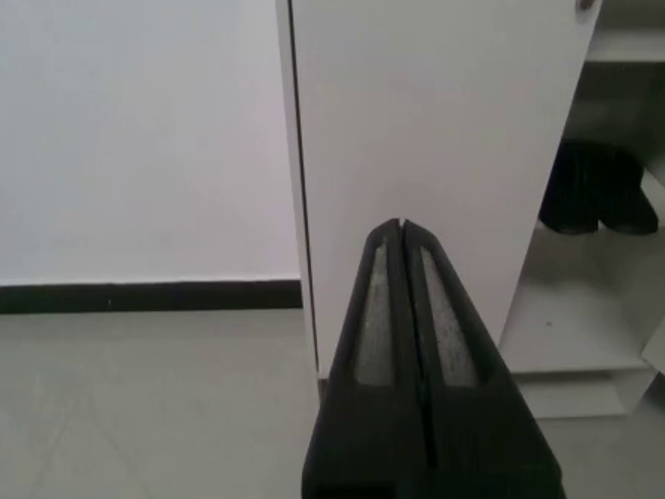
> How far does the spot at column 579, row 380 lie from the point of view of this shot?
Maybe 0.736 m.
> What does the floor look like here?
Smooth, pale grey floor
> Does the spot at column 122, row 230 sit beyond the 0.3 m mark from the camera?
Yes.
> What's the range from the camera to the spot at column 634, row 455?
Roughly 0.671 m from the viewpoint.
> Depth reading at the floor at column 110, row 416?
0.745 m or so.
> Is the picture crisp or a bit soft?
A bit soft and blurry
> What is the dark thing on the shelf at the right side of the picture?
A pair of dark shoes
